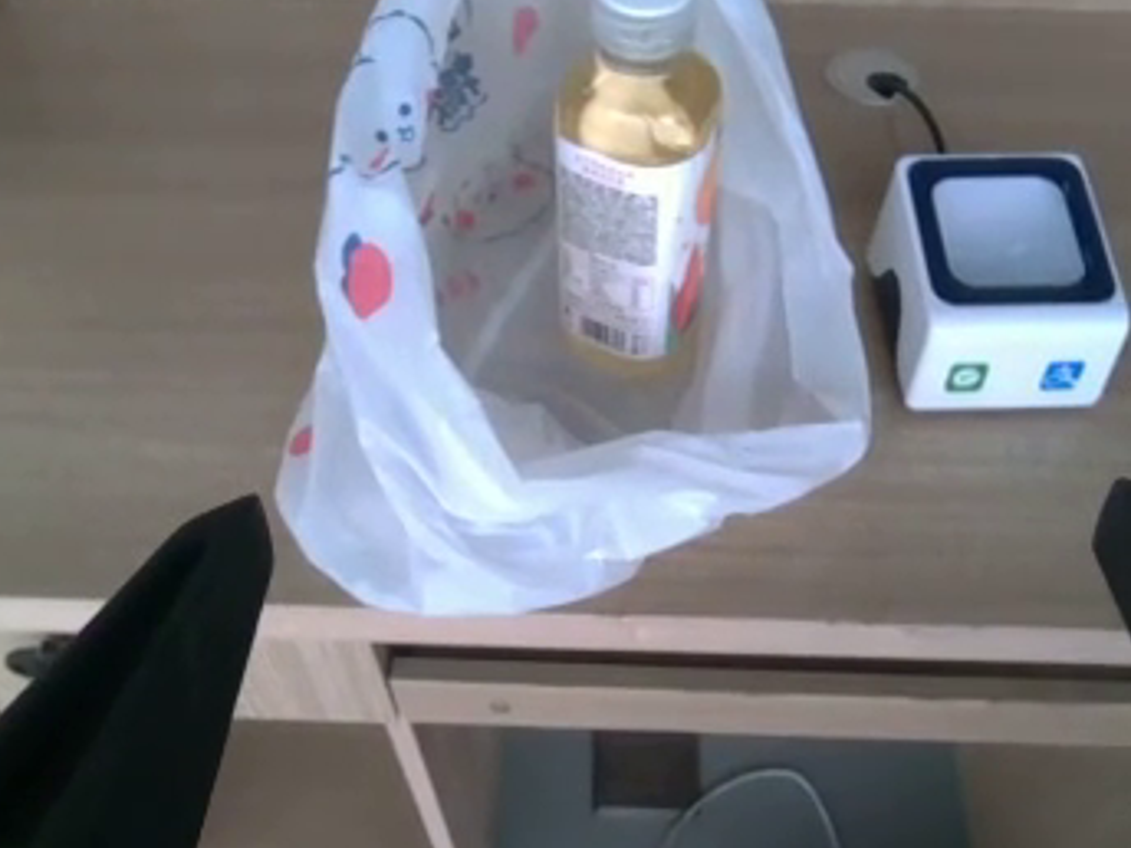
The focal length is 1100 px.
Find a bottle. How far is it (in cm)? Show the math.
Location: (639, 96)
Opposite edges: (557, 169), (718, 169)
Span in the image = 718 - 557 = 161 px
True span ~ 6.6 cm
Depth = focal length * true span / span in the image = 1100 * 6.6 / 161 = 45.1 cm
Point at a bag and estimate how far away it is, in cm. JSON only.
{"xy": [494, 474], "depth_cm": 36.9}
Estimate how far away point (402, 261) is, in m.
0.377
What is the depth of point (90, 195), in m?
0.615
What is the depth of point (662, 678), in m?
0.551
